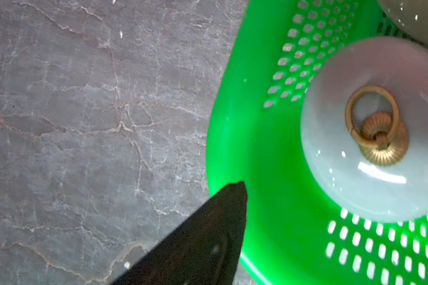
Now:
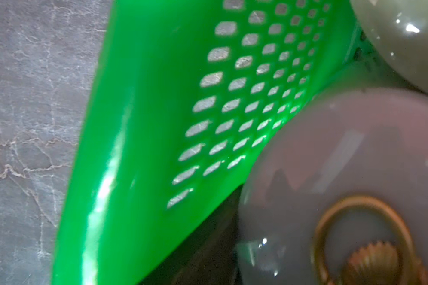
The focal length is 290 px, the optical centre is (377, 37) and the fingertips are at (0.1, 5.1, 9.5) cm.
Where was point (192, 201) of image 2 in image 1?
[275, 111]
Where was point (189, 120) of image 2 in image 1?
[280, 54]
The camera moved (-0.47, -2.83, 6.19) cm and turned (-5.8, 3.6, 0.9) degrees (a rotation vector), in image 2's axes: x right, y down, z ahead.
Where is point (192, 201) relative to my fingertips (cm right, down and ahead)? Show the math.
Match in image 1: (275, 111)
Lens distortion: small
Without the rotation = (275, 111) rotated by (5.8, -3.6, -0.9) degrees = (257, 84)
Parallax in y = 84 - 201 = -117 px
Pixels from centre = 84 - 37 = 47 px
Depth = (focal length * move down - pixels from centre * move ahead) / parallax = (290 * (-2.83) - 47 * 6.19) / (-117) = (-820.7 - 290.93) / (-117) = -1111.63 / (-117) = 9.5 cm
Right of the camera: about -6.1 cm
Down from the camera: about 5.0 cm
Offset = (right, down, depth) - fingertips = (-6.1, 5.0, 9.5) - (0.1, 5.1, 9.5) = (-6.2, -0.1, 0.0) cm
Would the fingertips close on that exact spot? no
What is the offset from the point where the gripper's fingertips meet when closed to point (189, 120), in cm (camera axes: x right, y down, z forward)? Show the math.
Match in image 1: (280, 54)
Lens distortion: small
Without the rotation = (280, 54) rotated by (5.8, -3.6, -0.9) degrees = (259, 26)
Parallax in y = 26 - 120 = -94 px
Pixels from centre = 26 - 37 = -11 px
Depth = (focal length * move down - pixels from centre * move ahead) / parallax = (290 * (-2.83) - (-11) * 6.19) / (-94) = (-820.7 - (-68.09)) / (-94) = -752.61 / (-94) = 8.0 cm
Right of the camera = (x - centre x) * depth / focal length = (189 - 377) * 8.0 / 290 = -5.2 cm
Down from the camera = (y - centre y) * depth / focal length = (120 - 37) * 8.0 / 290 = 2.3 cm
Offset = (right, down, depth) - fingertips = (-5.2, 2.3, 8.0) - (0.1, 5.1, 9.5) = (-5.3, -2.8, -1.5) cm
Would the fingertips close on that exact spot? no
